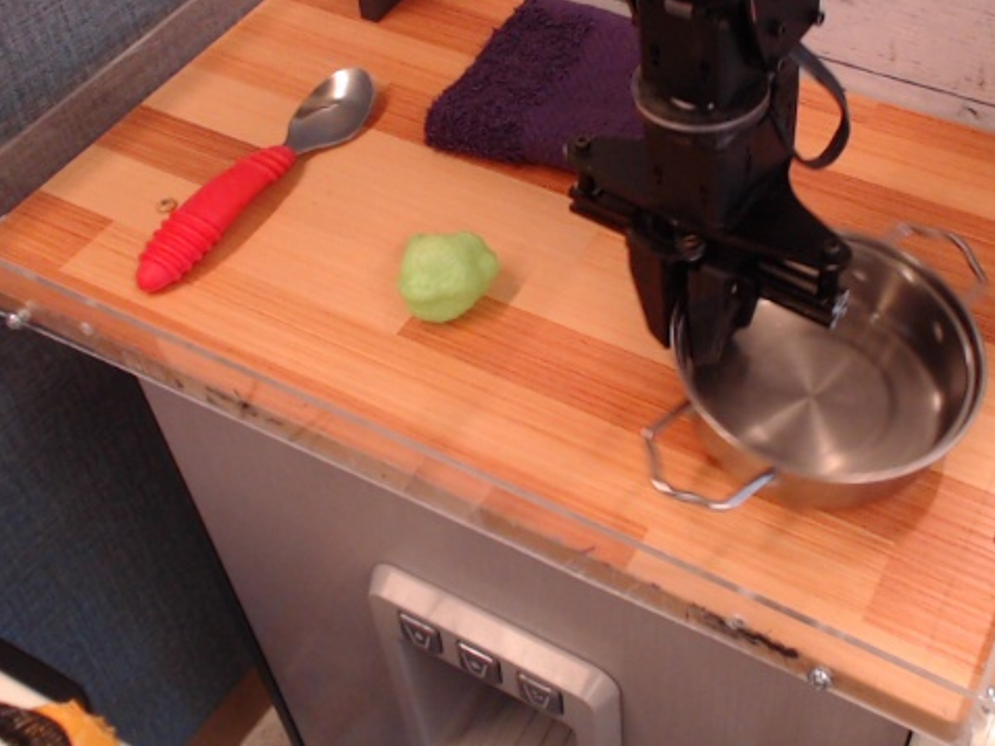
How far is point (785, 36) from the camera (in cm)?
35.2
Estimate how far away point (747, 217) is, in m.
0.395
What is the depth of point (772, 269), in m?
0.404
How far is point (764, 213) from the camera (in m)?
0.396
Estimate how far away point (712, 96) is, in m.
0.356
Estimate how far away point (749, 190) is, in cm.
39.6
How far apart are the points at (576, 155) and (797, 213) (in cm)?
7.6
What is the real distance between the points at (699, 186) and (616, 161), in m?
0.043
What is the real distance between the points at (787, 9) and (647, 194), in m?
0.084
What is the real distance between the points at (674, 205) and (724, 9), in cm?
7.7
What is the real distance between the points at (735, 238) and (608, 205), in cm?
5.6
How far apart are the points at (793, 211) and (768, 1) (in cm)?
8.6
